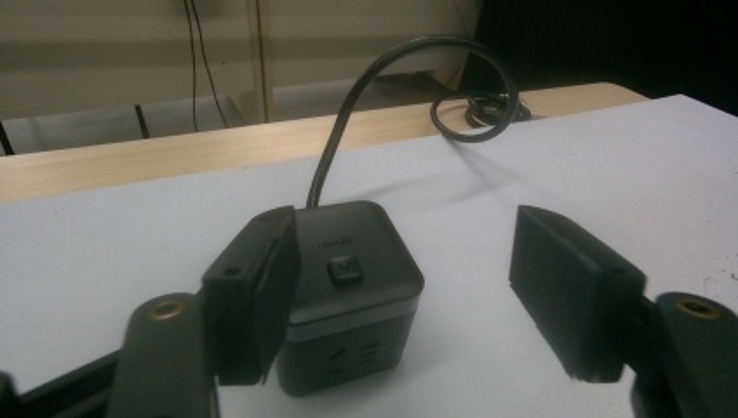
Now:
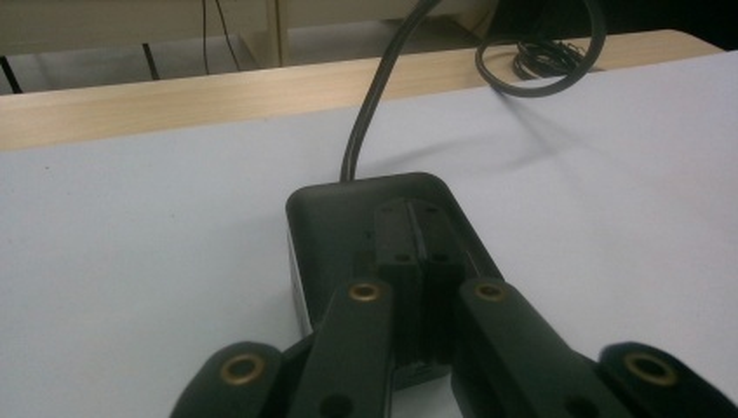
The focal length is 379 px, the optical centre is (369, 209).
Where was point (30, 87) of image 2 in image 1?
[22, 149]
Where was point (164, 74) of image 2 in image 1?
[154, 132]
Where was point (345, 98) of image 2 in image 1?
[316, 148]
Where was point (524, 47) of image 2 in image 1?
[473, 101]
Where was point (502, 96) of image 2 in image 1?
[452, 143]
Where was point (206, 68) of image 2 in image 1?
[195, 126]
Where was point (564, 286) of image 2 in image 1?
[498, 296]
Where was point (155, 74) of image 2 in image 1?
[146, 132]
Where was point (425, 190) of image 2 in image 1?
[365, 215]
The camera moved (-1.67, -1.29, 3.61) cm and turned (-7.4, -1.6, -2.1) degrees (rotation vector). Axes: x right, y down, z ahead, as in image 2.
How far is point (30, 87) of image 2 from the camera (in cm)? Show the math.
Match in image 1: (22, 149)
Lens distortion: small
Corrected for the turn = (22, 149) rotated by (7.4, 1.6, 2.1) degrees = (34, 87)
Parallax in x = 34 - 30 = 4 px, too small to triangulate
Depth by eye ≈ 130.0 cm
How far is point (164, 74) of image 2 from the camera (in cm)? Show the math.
Match in image 1: (154, 132)
Lens distortion: small
Corrected for the turn = (154, 132) rotated by (7.4, 1.6, 2.1) degrees = (164, 73)
Parallax in y = 73 - 74 = -1 px, too small to triangulate
Depth by eye ≈ 131.3 cm
